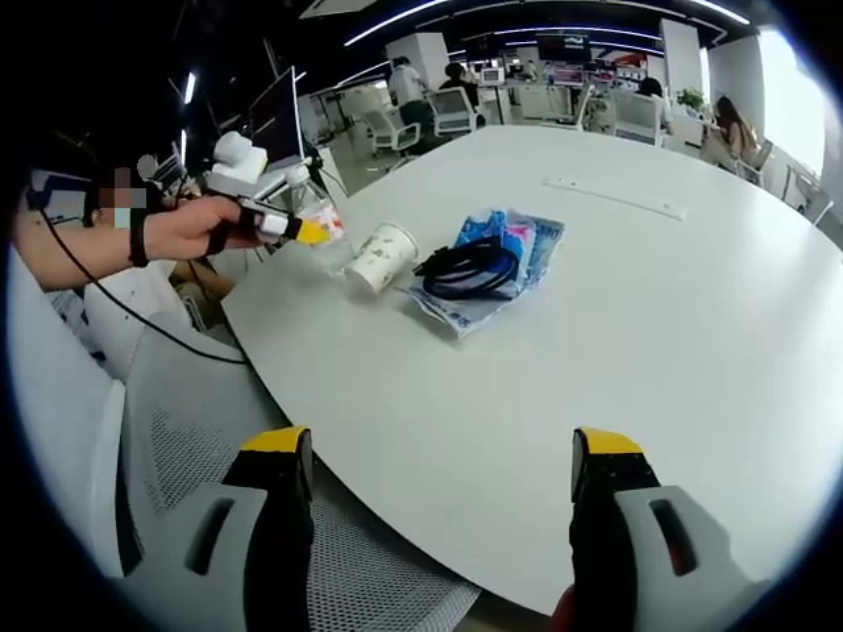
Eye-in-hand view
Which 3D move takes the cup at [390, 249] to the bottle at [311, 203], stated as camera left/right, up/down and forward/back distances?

10.9 centimetres left, 6.6 centimetres up, 1.0 centimetres back

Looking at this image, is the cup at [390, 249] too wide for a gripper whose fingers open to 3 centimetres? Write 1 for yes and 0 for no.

1

